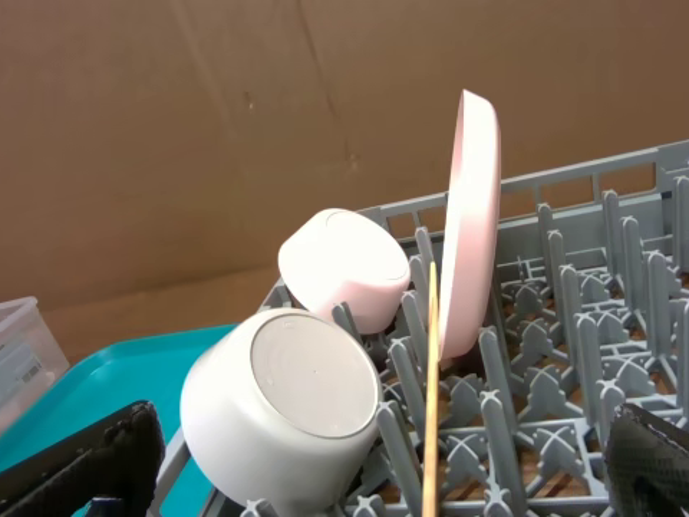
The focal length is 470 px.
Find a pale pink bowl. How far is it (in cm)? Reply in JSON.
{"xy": [470, 231], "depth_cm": 23.8}
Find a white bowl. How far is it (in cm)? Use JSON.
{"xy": [282, 394], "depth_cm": 23.6}
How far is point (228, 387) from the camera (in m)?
0.231
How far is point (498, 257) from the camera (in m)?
0.463
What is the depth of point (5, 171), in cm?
70.2
